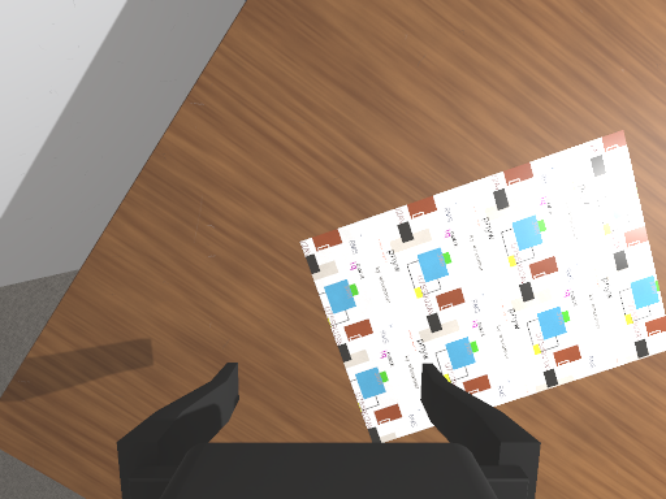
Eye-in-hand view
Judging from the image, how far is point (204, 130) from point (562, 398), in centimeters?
41.1

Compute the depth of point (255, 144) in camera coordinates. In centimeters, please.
26.8

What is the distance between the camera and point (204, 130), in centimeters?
26.6

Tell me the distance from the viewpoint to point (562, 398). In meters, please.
0.298

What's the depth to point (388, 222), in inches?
10.9

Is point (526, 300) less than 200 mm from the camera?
nope

